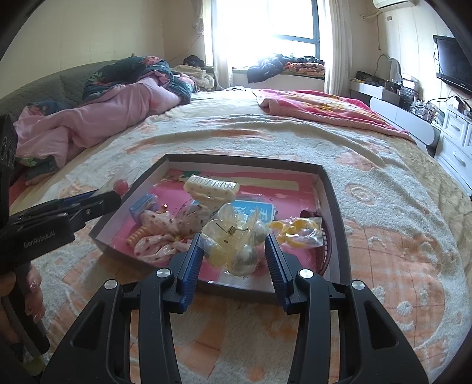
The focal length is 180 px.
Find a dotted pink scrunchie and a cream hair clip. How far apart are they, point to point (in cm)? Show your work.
Dotted pink scrunchie: at (165, 233), depth ≈ 19.5 cm
Cream hair clip: at (211, 189), depth ≈ 24.0 cm
Difference across the image ≈ 7.1 cm
Depth difference = 24.0 - 19.5 = 4.5 cm
Straight-line distance = sqrt(difference across the image^2 + depth difference^2) = sqrt(7.1^2 + 4.5^2) = 8.4 cm
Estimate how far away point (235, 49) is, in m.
2.23
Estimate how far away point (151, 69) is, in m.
0.91
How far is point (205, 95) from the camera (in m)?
1.28
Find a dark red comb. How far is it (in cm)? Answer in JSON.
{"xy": [324, 242], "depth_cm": 16.4}
